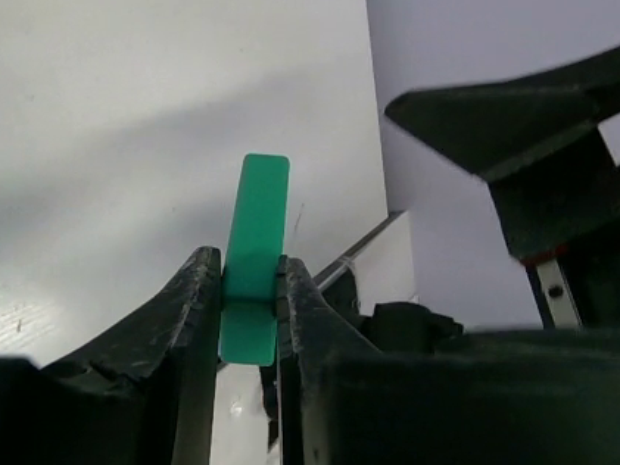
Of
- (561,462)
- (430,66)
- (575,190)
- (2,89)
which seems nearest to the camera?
(561,462)

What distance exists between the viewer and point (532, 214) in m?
0.246

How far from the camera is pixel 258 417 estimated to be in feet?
1.793

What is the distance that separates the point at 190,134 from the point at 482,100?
28.7 centimetres

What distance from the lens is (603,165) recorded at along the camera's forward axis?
0.232 m

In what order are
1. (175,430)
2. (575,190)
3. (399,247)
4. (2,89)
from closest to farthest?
(175,430) < (575,190) < (2,89) < (399,247)

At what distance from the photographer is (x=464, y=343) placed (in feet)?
0.543

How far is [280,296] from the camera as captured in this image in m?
0.115

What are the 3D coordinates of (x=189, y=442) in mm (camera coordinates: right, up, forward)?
(-18, -31, 86)

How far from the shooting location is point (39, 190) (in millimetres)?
338

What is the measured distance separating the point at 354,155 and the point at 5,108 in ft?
1.493

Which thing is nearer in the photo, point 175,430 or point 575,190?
point 175,430

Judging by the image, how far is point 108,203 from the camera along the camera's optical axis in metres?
0.385

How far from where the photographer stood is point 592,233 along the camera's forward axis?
229 millimetres

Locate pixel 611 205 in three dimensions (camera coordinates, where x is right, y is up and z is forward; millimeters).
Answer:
(114, 11, 226)

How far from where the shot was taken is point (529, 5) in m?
0.673

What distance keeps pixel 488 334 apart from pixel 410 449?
0.144 m

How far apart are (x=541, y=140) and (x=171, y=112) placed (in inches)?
11.14

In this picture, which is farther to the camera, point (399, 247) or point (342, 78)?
point (399, 247)

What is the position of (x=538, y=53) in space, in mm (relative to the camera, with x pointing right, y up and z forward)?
(269, 212, 688)

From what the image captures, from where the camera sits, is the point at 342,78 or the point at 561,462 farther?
the point at 342,78

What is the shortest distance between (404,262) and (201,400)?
764 millimetres

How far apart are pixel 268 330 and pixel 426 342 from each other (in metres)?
0.400
